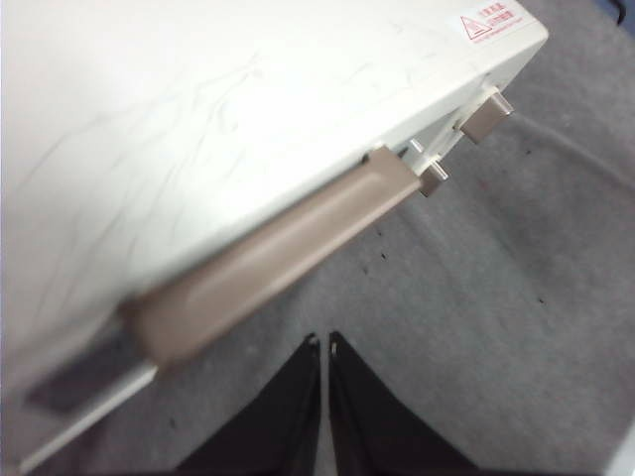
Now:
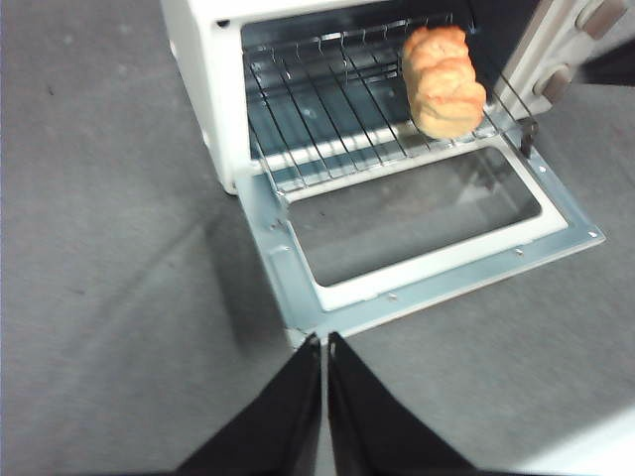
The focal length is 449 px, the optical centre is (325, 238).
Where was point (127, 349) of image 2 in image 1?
out of view
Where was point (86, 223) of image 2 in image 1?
out of view
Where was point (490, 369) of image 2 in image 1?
out of view
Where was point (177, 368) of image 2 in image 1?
out of view
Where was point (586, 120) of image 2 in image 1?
[451, 180]
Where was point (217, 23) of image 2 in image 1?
out of view
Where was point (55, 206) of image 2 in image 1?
out of view
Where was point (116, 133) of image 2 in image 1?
out of view
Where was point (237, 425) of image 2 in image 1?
on the gripper
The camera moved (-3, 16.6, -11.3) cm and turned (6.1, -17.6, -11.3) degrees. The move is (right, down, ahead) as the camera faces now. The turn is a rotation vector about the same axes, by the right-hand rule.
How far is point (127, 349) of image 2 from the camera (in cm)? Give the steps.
Match in image 1: out of view, so can't triangulate
Depth ≈ 35.3 cm
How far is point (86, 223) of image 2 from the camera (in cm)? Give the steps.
Match in image 1: out of view, so can't triangulate
Depth ≈ 40.3 cm
